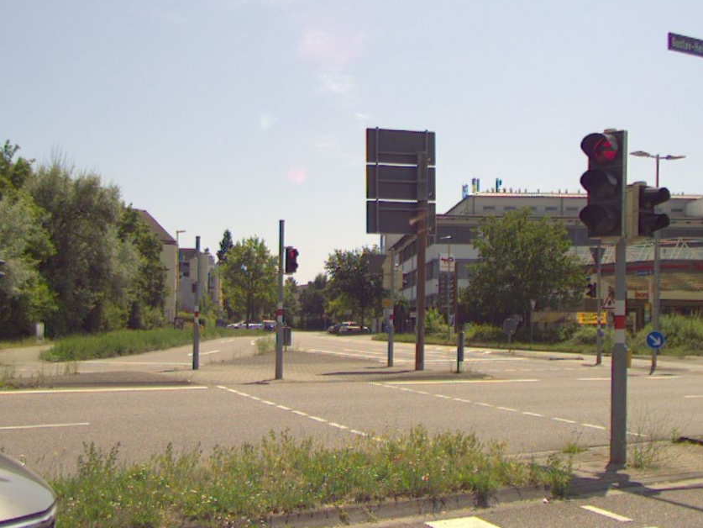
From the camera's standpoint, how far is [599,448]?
9.78 m

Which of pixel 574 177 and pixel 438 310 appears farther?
pixel 438 310

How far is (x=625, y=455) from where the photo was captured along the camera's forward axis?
929 centimetres

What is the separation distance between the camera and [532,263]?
5715cm

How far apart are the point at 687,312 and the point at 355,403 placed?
1747 inches

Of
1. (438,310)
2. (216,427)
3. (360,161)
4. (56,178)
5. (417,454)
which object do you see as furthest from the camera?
(438,310)

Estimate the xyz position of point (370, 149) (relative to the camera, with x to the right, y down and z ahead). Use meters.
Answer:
(0.50, -3.18, 24.37)

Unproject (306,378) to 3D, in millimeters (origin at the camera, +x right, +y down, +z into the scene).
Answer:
(-1000, 2354, 17543)

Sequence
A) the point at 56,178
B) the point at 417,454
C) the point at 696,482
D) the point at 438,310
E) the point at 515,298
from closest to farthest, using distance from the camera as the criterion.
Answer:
the point at 417,454 → the point at 696,482 → the point at 56,178 → the point at 515,298 → the point at 438,310

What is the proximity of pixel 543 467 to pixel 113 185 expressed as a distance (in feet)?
129

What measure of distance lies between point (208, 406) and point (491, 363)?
14.4 metres

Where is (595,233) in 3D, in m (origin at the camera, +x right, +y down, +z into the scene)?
(2.63, -0.31, 9.44)

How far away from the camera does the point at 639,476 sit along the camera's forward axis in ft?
27.0

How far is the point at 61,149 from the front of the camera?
43449 millimetres

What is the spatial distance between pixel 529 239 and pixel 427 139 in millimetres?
34573

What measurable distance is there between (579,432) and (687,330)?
44.4 m

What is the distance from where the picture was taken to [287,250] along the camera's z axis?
1919 centimetres

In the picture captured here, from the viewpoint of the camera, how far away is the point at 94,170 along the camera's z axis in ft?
140

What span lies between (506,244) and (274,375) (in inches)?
1764

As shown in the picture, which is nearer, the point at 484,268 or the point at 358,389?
the point at 358,389

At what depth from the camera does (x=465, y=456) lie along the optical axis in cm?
771

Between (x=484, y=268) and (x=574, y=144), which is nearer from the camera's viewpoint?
(x=574, y=144)

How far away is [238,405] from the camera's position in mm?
12446
